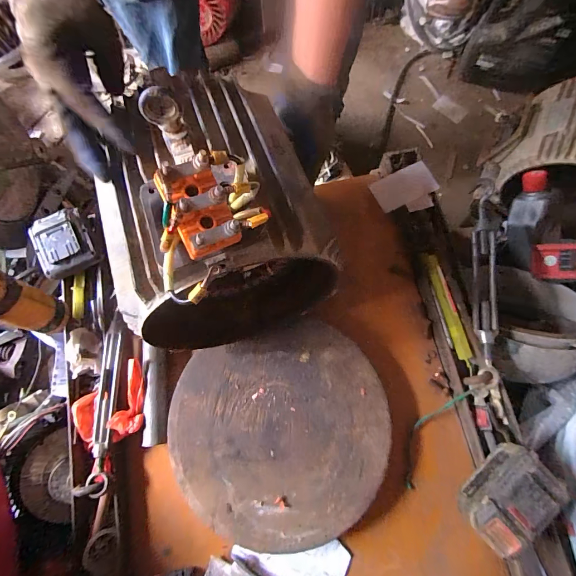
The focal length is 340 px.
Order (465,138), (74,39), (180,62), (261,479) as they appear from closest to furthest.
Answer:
(74,39)
(261,479)
(180,62)
(465,138)

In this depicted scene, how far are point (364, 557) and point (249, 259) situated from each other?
43.8 cm

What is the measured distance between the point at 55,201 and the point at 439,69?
1021 mm

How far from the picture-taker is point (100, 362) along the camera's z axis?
49.4 centimetres

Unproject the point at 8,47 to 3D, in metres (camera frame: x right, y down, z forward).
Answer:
(-0.735, -0.633, 0.881)

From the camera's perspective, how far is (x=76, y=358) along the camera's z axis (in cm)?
49.2

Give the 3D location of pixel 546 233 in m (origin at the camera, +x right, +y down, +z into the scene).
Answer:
(0.527, -0.111, 0.684)

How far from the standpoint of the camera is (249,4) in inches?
32.40

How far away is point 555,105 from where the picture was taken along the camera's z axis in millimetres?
656

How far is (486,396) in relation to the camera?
0.484m

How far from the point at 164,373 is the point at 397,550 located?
0.398m

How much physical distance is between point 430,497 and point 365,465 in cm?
11.6

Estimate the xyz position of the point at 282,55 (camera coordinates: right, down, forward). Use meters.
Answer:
(-0.015, -0.605, 0.875)

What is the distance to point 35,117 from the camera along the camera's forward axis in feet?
2.858

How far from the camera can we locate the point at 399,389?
51.0 cm

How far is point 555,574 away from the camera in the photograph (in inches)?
16.95

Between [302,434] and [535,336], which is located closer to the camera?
[302,434]

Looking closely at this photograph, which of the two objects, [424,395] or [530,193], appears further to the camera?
[530,193]

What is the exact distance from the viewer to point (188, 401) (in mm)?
467

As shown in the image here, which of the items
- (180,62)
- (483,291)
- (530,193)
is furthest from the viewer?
(530,193)

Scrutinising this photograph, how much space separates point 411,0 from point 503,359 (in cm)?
93.2

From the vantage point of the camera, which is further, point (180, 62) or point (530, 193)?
point (530, 193)

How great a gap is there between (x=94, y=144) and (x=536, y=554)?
0.715 meters
